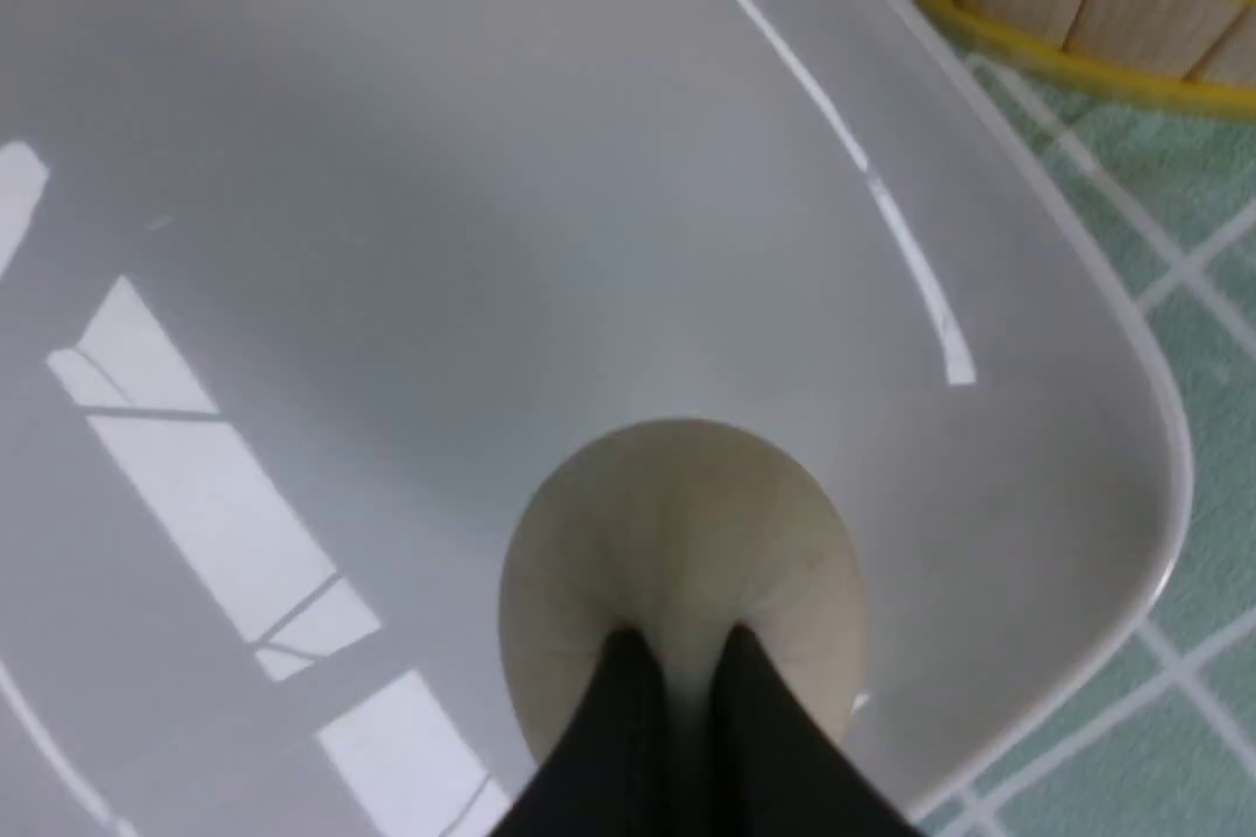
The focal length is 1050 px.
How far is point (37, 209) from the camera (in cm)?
22.7
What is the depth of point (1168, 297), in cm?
17.7
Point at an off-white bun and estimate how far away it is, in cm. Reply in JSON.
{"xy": [679, 542], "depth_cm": 12.2}
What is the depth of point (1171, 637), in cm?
17.8
